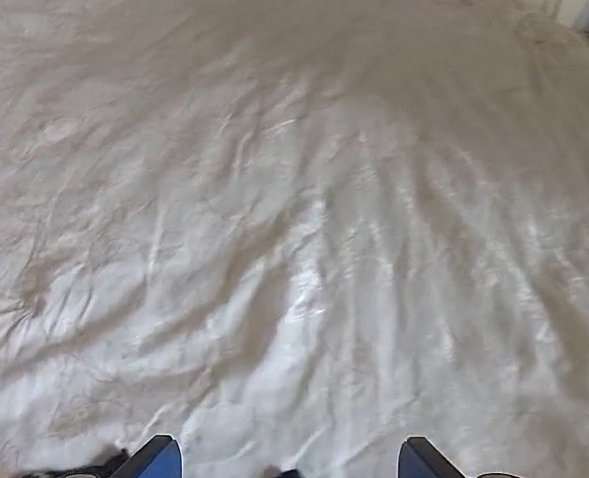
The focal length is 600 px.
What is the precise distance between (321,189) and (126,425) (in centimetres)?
43.5

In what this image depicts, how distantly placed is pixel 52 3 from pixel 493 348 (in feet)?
3.539

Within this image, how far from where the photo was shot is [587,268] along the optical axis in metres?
0.781

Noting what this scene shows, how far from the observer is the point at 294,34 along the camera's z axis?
117.2 centimetres

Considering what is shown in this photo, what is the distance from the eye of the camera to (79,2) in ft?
3.743

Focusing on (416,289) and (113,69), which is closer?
(416,289)

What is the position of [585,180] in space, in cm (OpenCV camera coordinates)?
(50.6, -11.4, 96.1)

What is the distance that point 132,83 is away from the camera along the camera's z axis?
0.973 meters

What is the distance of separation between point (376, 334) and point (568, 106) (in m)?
0.786

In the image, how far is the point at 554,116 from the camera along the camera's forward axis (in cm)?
111.9

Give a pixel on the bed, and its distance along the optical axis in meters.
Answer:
[266, 196], 0.813 meters

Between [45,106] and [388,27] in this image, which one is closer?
[45,106]

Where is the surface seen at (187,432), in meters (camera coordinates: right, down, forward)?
(-0.103, 0.185, 0.550)

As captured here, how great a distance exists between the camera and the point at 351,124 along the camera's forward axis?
0.977 meters

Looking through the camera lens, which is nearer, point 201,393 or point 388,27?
point 201,393

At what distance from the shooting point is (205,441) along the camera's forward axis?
1.794ft

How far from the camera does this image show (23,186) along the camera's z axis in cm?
76.3

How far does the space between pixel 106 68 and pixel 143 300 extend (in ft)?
1.742
